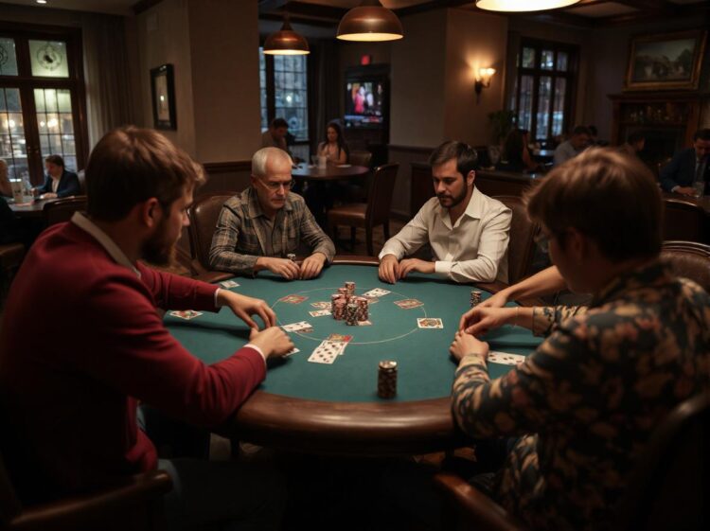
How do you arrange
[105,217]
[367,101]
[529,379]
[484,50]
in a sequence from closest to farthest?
1. [529,379]
2. [105,217]
3. [484,50]
4. [367,101]

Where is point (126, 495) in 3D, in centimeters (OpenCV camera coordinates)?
(-43, 43, 101)

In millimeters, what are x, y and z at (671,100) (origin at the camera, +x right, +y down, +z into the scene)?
(4967, -2584, 8398)

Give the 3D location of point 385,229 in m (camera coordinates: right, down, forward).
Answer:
(0.32, -0.38, 5.64)

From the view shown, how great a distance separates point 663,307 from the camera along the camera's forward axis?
87cm

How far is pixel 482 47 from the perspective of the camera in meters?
7.11

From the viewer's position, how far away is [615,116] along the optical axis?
912 cm

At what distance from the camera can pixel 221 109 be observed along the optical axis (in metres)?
5.41

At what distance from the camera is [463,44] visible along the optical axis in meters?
6.90

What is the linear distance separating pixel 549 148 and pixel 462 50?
3335 mm

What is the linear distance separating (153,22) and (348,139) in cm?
407

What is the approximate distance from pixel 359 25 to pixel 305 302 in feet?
6.82

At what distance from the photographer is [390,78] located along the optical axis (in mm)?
7984

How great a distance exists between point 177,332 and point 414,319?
74 centimetres

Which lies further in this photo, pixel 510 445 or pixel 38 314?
pixel 510 445

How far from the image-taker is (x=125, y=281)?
1.03 m

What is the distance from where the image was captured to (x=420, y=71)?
7184 mm

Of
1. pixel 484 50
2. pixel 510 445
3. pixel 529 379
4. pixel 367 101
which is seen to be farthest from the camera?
pixel 367 101

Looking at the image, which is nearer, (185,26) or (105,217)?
(105,217)

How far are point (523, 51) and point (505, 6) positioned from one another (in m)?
7.15

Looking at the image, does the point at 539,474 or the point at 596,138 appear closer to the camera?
the point at 539,474

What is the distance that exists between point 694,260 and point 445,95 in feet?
18.0

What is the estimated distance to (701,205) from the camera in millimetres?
3891
